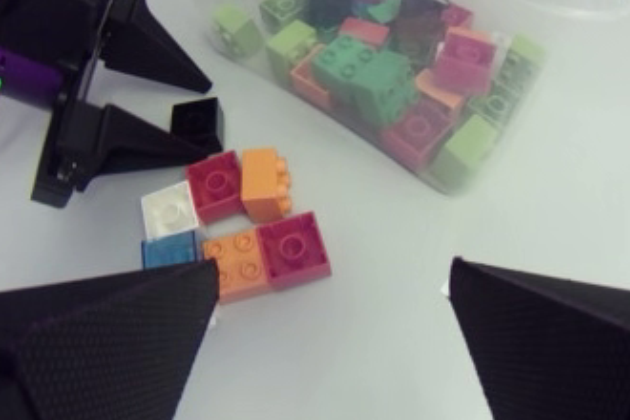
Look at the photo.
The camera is 22.8 centimetres above the tabletop.
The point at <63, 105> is 9.0 centimetres above the tabletop.
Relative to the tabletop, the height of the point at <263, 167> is 3.2 centimetres.
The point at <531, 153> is 0.0 centimetres above the tabletop.
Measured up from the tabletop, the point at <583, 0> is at 16.9 centimetres.
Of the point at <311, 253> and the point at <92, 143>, the point at <311, 253> is lower.
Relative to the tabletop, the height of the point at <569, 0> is 16.8 centimetres.
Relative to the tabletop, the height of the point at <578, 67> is 0.0 centimetres.
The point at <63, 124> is 9.0 centimetres above the tabletop.
